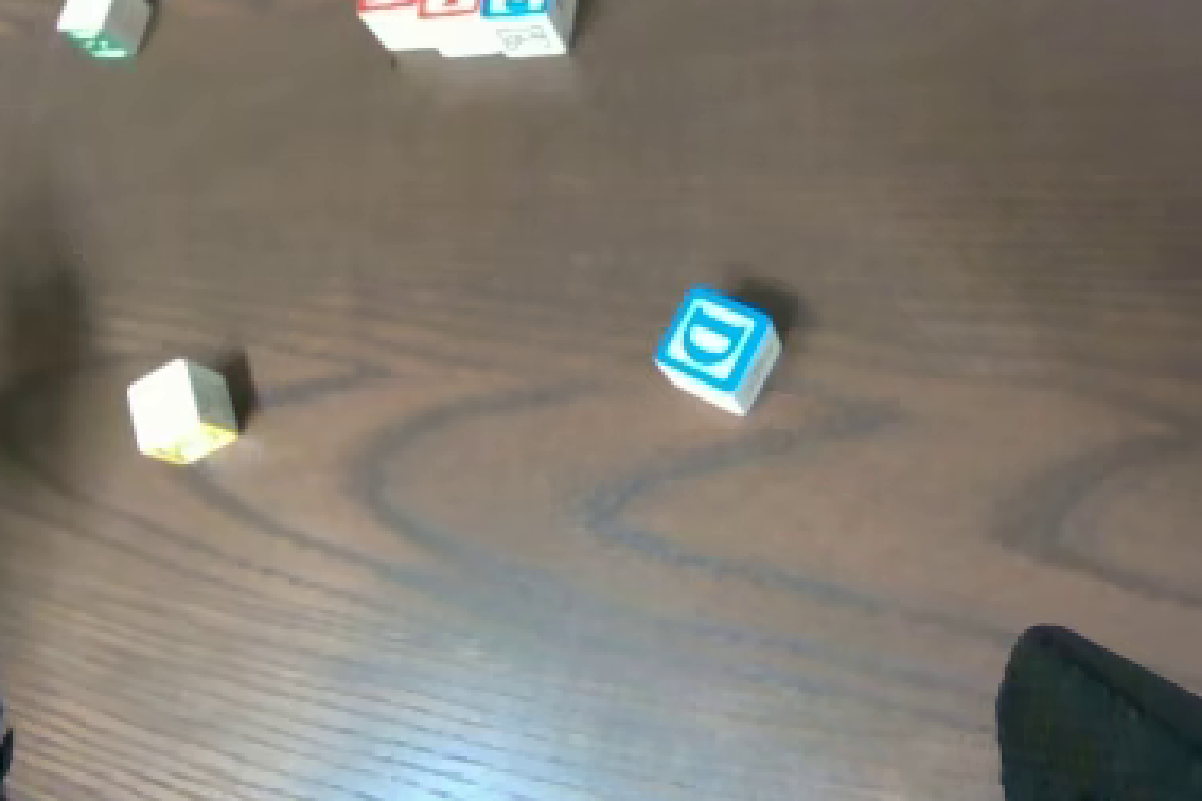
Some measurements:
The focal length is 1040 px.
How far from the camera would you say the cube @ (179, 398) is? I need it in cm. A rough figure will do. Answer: Close to 42 cm.
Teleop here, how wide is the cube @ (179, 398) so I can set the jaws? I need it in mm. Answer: Approximately 40 mm.
